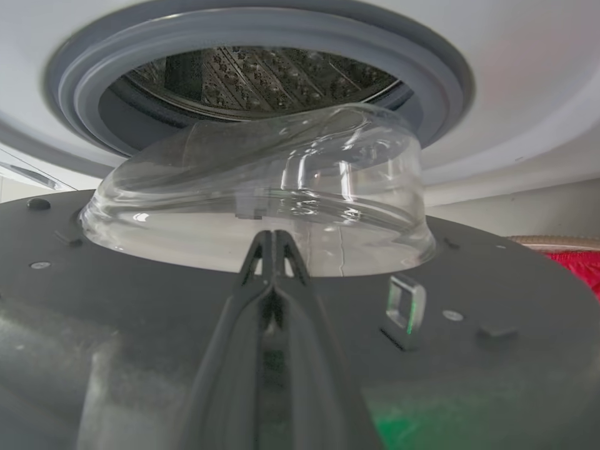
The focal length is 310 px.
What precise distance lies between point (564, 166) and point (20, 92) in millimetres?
507

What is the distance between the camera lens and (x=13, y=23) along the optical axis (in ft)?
0.425

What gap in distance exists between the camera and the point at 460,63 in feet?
0.630

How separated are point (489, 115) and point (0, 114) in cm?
39.5

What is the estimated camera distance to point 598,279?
40.4cm

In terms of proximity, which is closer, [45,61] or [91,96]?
[45,61]

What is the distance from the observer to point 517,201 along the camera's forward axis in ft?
1.811

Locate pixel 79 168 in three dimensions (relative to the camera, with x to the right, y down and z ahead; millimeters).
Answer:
(-273, -70, 353)

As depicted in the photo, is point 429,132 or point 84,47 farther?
point 429,132

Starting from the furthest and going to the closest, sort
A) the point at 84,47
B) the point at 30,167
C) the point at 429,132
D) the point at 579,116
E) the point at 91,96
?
the point at 30,167, the point at 429,132, the point at 579,116, the point at 91,96, the point at 84,47

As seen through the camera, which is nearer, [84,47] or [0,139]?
[84,47]

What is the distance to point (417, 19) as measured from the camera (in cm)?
15.5

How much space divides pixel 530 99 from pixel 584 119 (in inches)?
1.63

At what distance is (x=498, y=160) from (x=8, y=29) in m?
0.404

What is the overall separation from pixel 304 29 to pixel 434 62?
8.6cm

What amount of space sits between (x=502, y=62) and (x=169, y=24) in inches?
7.45

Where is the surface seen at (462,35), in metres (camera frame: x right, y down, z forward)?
(0.085, -0.099, 0.166)

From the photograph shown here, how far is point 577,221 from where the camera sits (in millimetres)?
487

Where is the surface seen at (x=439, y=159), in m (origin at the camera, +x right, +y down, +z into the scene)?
(0.156, -0.074, 0.365)

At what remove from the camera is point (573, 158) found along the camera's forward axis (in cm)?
32.7

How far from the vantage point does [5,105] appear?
207 mm

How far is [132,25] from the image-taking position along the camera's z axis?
0.144 metres

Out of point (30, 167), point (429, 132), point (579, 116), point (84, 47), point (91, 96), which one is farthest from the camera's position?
point (30, 167)
